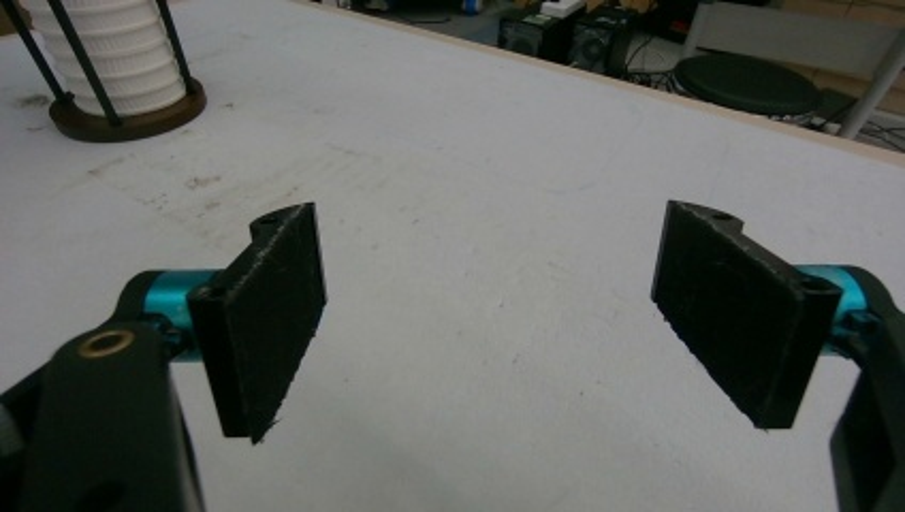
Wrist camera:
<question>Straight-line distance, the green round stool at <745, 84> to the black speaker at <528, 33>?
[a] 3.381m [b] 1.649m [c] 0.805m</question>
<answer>[c]</answer>
